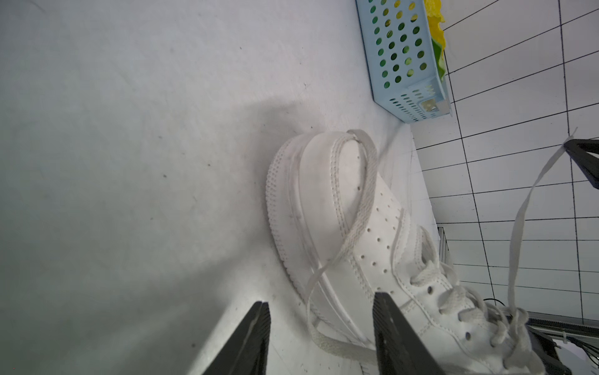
Query: Measured only along the gripper's pointing direction, how far away from the fingertips is the shoe (millimetres)?
Result: Roughly 20 millimetres.
Query: Measured only along the gripper's pointing direction, how far away from the fingertips is the basket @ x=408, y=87 (millimetres)?
Result: Roughly 231 millimetres.
Query: Which direction and how far sideways to align the fingertips with the basket (millimetres)?
Result: 126 millimetres right.
Query: Before grasping the shoe, does the gripper need to go left? Answer yes or no.
Result: No.
